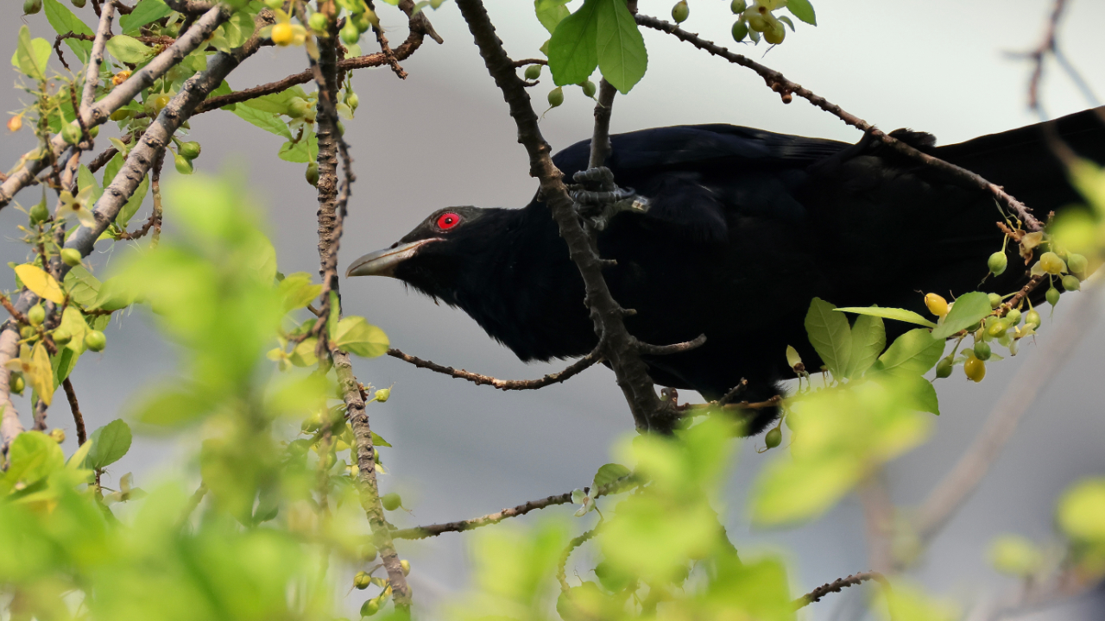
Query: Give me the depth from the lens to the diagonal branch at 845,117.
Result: The depth of the diagonal branch at 845,117 is 15.5in.
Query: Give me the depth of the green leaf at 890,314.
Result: The depth of the green leaf at 890,314 is 11.8in.
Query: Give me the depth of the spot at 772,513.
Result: The depth of the spot at 772,513 is 6.7in.
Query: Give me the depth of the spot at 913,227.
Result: The depth of the spot at 913,227 is 21.3in.
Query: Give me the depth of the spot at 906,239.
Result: The depth of the spot at 906,239 is 21.4in.
